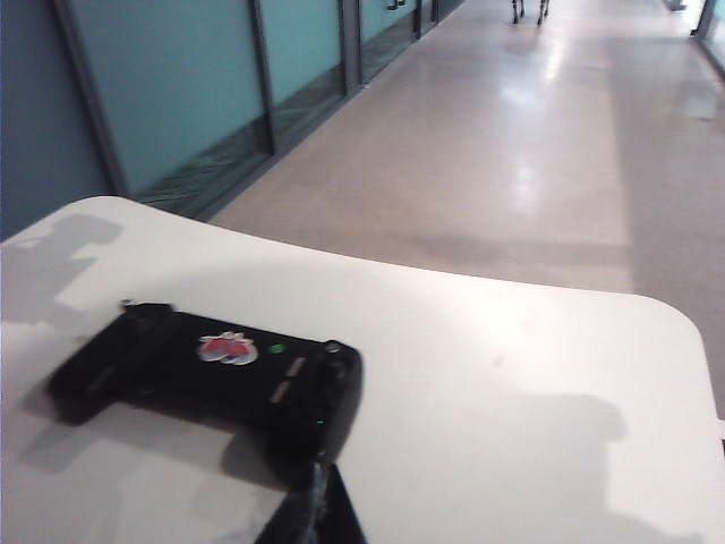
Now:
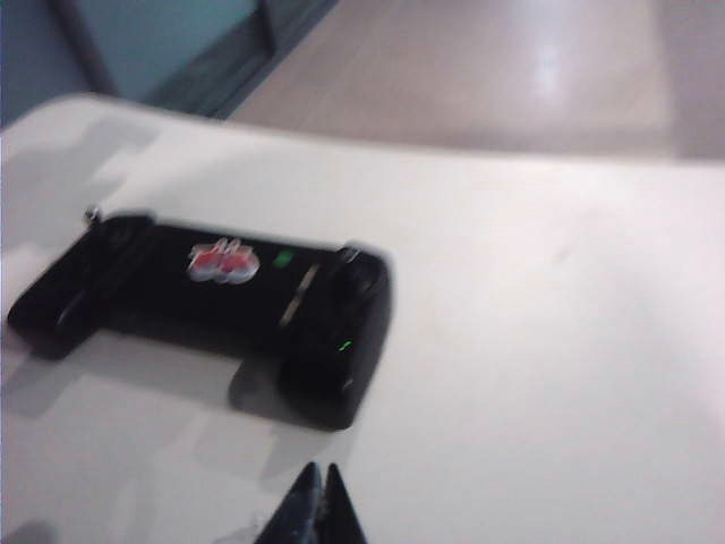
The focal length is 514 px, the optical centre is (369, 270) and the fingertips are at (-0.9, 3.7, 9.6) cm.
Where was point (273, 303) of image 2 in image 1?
[266, 384]
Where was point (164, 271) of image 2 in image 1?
[180, 353]
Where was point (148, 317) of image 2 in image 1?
[164, 391]
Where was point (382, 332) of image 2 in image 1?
[352, 413]
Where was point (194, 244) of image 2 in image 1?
[205, 335]
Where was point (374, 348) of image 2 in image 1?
[344, 426]
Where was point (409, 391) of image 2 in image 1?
[369, 464]
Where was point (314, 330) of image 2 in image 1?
[298, 407]
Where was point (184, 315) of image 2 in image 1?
[193, 390]
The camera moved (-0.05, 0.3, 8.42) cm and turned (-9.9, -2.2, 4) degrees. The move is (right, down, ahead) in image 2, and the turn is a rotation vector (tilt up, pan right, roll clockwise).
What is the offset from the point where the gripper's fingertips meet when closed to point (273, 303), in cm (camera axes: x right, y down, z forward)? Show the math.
Match in image 1: (266, 384)
Lens distortion: small
With the camera's turn undone = (266, 384) rotated by (9.9, 2.2, -4) degrees = (293, 299)
Disparity in x = 293 − 273 = 20 px
Pixels from centre = 293 − 369 = -76 px
Depth = (focal length × move right − pixels from centre × move ahead) / disparity = (514 × (-0.05) − (-76) × 8.42) / 20 = (-25.7 − (-639.92)) / 20 = 614.22 / 20 = 30.7 cm
Right of the camera = (x − centre x) × depth / focal length = (273 − 369) × 30.7 / 514 = -5.7 cm
Down from the camera = (y − centre y) × depth / focal length = (303 − 270) × 30.7 / 514 = 2.0 cm
Offset = (right, down, depth) − fingertips = (-5.7, 2.0, 30.7) − (-0.9, 3.7, 9.6) = (-4.8, -1.7, 21.1) cm
Between the fingers? no
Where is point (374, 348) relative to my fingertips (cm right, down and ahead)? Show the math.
Match in image 1: (344, 426)
Lens distortion: small
With the camera's turn undone = (344, 426) rotated by (9.9, 2.2, -4) degrees = (372, 334)
Disparity in y = 334 − 348 = -14 px
Pixels from centre = 334 − 270 = 64 px
Depth = (focal length × move down − pixels from centre × move ahead) / disparity = (514 × 0.3 − 64 × 8.42) / (-14) = (154.2 − 538.88) / (-14) = -384.68 / (-14) = 27.5 cm
Right of the camera = (x − centre x) × depth / focal length = (374 − 369) × 27.5 / 514 = 0.3 cm
Down from the camera = (y − centre y) × depth / focal length = (348 − 270) × 27.5 / 514 = 4.2 cm
Offset = (right, down, depth) − fingertips = (0.3, 4.2, 27.5) − (-0.9, 3.7, 9.6) = (1.2, 0.5, 17.9) cm
Between the fingers? no
